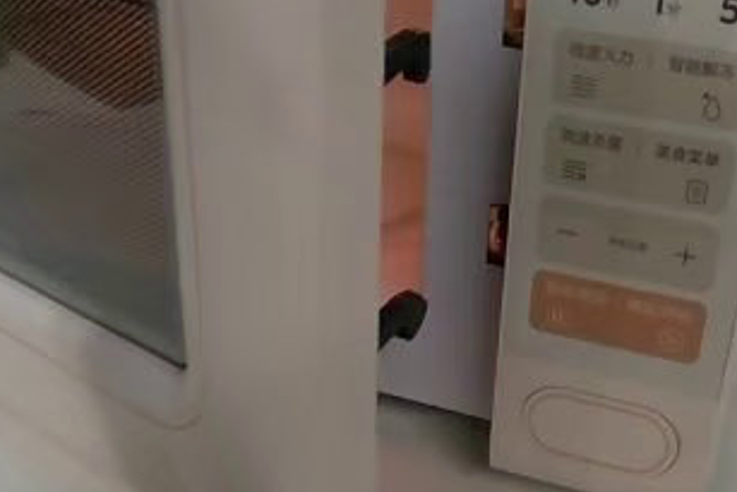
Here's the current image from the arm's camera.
| length (the button @ (582, 426)) | 5 centimetres |
| the button @ (582, 426) distance to camera | 34 centimetres |
